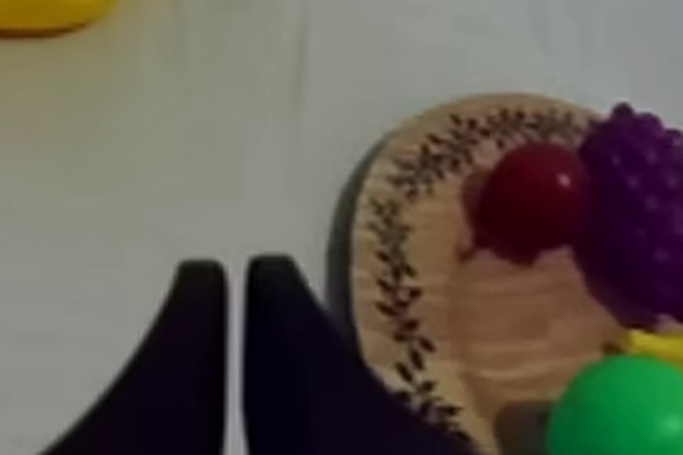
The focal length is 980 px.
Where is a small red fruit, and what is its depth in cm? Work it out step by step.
Position in the image: (531, 209)
Endpoints: (529, 144), (529, 257)
Span in pixels = 257 - 144 = 113 px
Real span ≈ 5.2 cm
Depth = focal length * real span / span in pixels = 980 * 5.2 / 113 = 45.1 cm
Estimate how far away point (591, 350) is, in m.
0.41
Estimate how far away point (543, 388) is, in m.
0.39
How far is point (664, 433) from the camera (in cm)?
30.9
